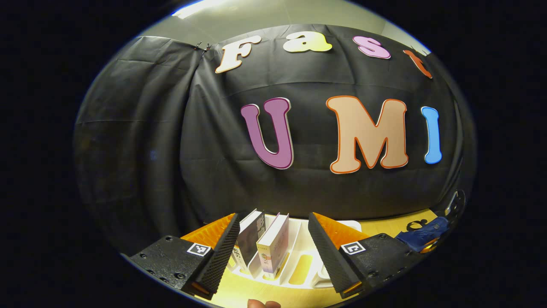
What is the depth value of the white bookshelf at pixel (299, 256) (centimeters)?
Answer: 37.5 centimeters
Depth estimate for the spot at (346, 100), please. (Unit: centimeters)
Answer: 39.7 centimeters
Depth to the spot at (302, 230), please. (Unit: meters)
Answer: 0.366 meters
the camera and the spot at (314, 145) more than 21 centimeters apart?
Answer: yep
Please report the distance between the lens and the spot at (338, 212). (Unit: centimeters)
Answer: 52.6 centimeters
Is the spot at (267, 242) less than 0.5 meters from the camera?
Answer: yep
